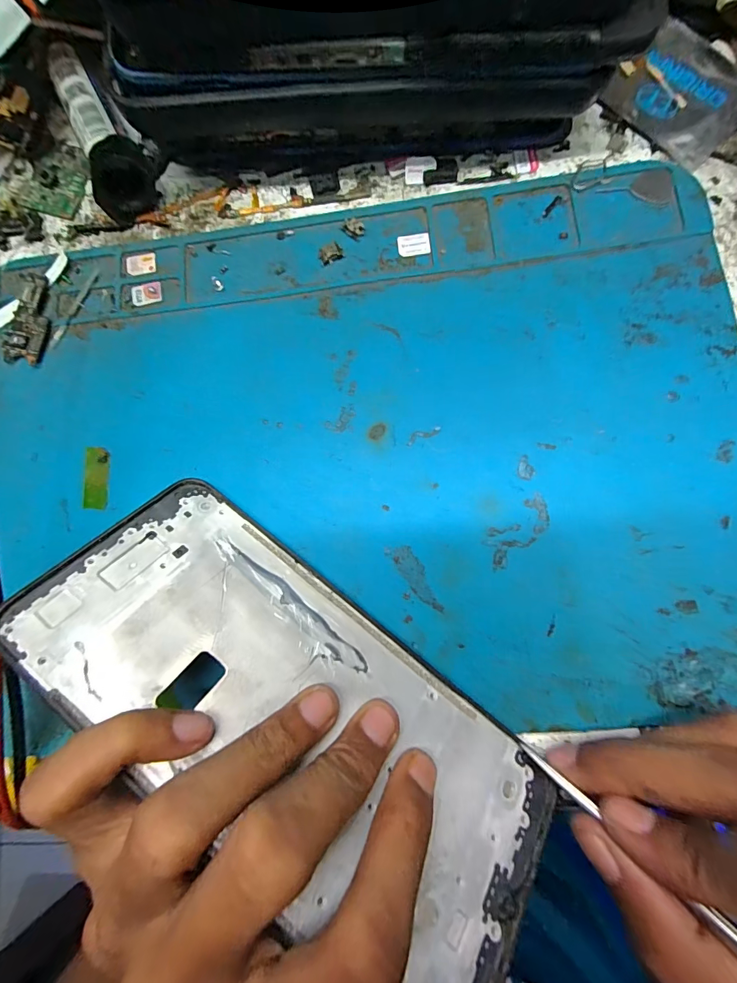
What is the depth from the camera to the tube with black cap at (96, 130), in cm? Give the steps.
Opposite edges: (63, 41), (131, 226)
Real span across the view ~ 8.0 cm
Span in pixels = sqrt((131 - 63)**2 + (226 - 41)**2) = 197 px
Focal length ~ 400 px
Depth = focal length * real span / span in pixels = 400 * 8.0 / 197 = 16.2 cm
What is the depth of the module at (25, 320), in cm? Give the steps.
Opposite edges: (36, 274), (13, 363)
Real span across the view ~ 3.8 cm
Span in pixels = sqrt((36 - 13)**2 + (363 - 274)**2) = 92 px
Depth = focal length * real span / span in pixels = 400 * 3.8 / 92 = 16.5 cm
